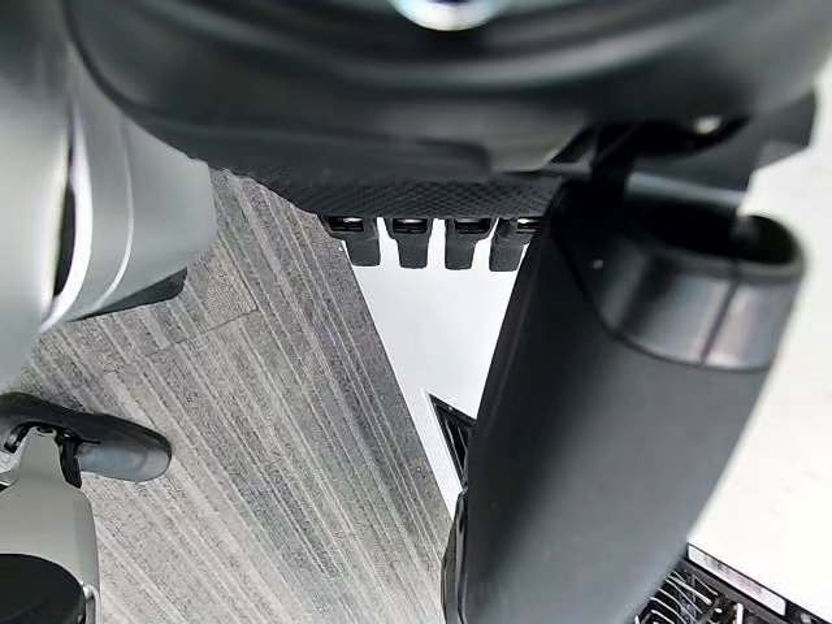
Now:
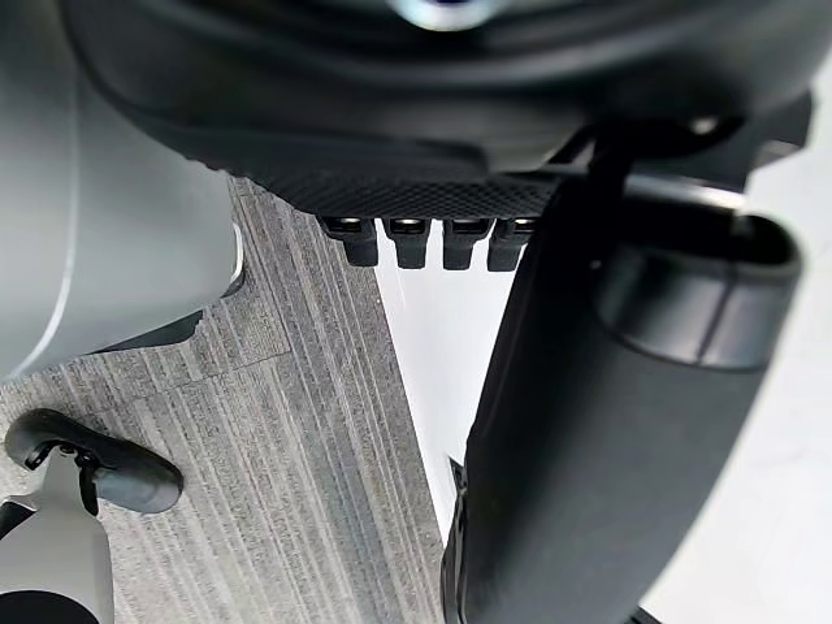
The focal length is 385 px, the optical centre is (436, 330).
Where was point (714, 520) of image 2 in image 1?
hidden
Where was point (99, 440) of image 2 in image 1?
[76, 417]
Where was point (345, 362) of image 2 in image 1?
[315, 314]
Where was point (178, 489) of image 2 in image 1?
[167, 455]
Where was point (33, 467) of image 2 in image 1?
[13, 450]
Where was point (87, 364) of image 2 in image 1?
[47, 343]
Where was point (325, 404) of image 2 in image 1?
[301, 359]
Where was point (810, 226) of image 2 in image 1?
hidden
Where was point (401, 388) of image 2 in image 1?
[375, 335]
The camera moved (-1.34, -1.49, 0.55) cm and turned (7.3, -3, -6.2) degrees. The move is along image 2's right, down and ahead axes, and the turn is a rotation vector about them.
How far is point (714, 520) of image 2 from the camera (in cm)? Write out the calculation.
Match in image 1: hidden, so can't triangulate
Depth ≈ 22.1 cm
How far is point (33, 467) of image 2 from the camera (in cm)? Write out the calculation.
Match in image 1: (13, 450)
Lens distortion: too large to triangulate
Depth ≈ 39.2 cm
